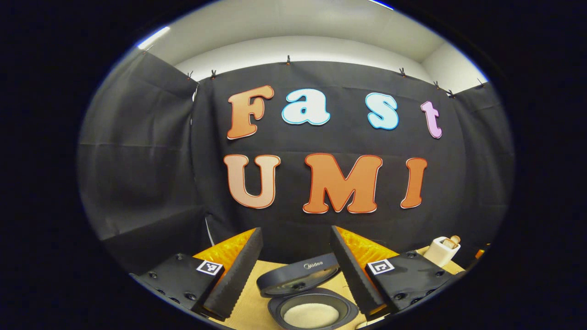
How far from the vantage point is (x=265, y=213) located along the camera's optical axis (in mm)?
696

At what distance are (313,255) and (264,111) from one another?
35.55 inches

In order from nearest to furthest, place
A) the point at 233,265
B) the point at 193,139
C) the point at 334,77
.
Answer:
1. the point at 233,265
2. the point at 334,77
3. the point at 193,139

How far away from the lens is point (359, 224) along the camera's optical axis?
2.016 ft

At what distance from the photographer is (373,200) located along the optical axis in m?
0.599

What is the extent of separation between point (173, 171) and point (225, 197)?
0.349 meters

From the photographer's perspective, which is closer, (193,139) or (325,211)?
(325,211)

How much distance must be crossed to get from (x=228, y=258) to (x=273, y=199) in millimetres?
608

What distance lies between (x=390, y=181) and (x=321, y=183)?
13.26 inches

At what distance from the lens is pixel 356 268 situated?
0.221 ft

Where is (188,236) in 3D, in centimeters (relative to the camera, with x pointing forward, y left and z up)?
(57.1, 59.6, -45.1)

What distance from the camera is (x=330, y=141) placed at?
0.627 m

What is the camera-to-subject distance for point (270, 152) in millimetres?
667

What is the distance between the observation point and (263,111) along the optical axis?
26.34 inches

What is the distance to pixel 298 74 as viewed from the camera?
64.7 centimetres

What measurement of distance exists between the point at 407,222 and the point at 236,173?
97.8cm

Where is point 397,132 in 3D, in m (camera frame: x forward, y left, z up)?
(0.575, -0.509, 0.187)

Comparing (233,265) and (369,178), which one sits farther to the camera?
(369,178)

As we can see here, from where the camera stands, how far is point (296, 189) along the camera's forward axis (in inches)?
25.82

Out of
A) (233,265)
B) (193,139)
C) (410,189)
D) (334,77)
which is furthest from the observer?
(193,139)

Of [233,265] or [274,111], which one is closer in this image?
[233,265]

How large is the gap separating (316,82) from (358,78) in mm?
243

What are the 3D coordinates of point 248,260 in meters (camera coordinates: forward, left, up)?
(0.094, 0.038, -0.089)
